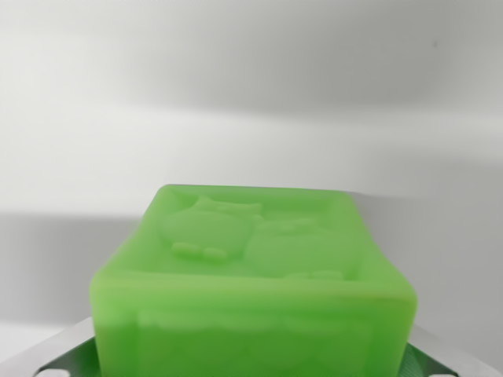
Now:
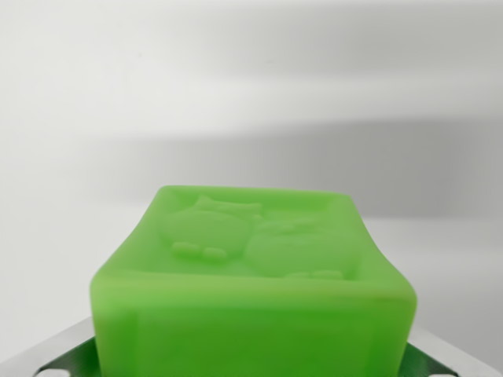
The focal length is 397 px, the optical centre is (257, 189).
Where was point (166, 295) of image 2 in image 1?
moved
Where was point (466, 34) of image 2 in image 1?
out of view
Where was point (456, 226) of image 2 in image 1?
out of view
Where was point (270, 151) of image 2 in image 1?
out of view
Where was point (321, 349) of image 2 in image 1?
moved
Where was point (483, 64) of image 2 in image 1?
out of view
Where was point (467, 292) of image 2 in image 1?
out of view
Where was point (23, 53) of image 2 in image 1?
[200, 10]
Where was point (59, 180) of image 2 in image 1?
hidden
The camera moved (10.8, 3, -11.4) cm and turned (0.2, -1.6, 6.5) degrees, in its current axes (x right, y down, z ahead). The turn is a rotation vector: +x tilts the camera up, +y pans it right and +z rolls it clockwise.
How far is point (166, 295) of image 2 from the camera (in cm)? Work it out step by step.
Same point in image 1: it moved, so can't triangulate
Estimated depth ~ 6.9 cm
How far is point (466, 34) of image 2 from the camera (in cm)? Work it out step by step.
Same point in image 1: out of view, so can't triangulate
Estimated depth ~ 20.8 cm
